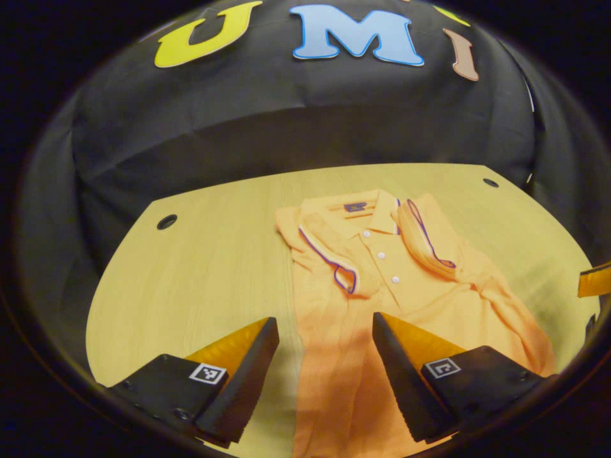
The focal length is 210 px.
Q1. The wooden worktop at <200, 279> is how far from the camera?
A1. Approximately 25.8 centimetres.

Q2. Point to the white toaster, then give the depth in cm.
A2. No white toaster in view, so I can't say.

